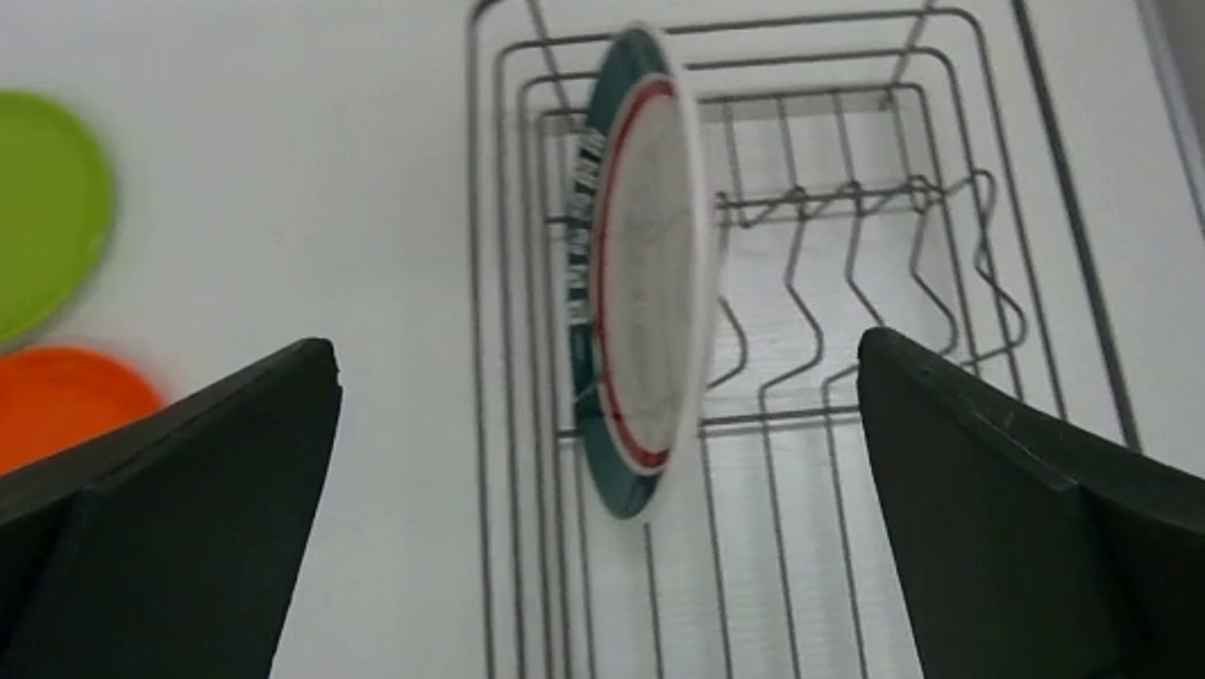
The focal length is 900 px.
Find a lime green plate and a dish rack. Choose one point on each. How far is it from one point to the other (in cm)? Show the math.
Lime green plate: pixel (5, 185), depth ≈ 49.0 cm
Dish rack: pixel (722, 636), depth ≈ 41.7 cm
Difference in the image plane ≈ 44.4 cm
Depth difference = 49.0 - 41.7 = 7.3 cm
Total distance = √(difference in the image plane² + depth difference²) = √(44.4² + 7.3²) = 45.0 cm
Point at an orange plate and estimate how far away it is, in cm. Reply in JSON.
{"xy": [37, 400], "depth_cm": 44.8}
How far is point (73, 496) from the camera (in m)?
0.083
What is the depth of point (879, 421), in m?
0.136
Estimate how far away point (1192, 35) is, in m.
0.540
